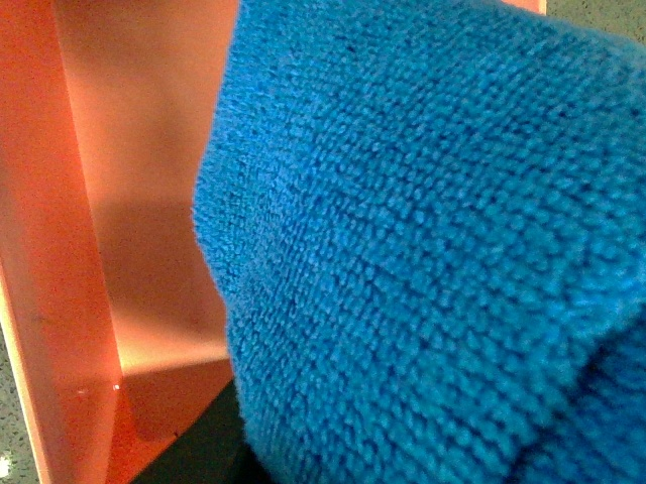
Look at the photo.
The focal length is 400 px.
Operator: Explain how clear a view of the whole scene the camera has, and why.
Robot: The view is only partial. A fluffy cloth is in front of the camera and covers much of the picture, hiding part of the open container and the speckled surface beyond it.
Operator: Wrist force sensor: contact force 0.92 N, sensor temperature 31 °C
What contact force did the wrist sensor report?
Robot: 0.92 N
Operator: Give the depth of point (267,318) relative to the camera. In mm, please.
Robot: approximately 71 millimetres
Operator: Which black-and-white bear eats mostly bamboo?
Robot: The giant panda
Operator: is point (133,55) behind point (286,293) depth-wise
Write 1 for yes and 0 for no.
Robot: 1
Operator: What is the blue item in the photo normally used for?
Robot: Drying or wiping things
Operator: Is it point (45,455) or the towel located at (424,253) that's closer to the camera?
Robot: the towel located at (424,253)
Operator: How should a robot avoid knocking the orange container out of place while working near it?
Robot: Move slowly and keep the gripper clear of its side walls.
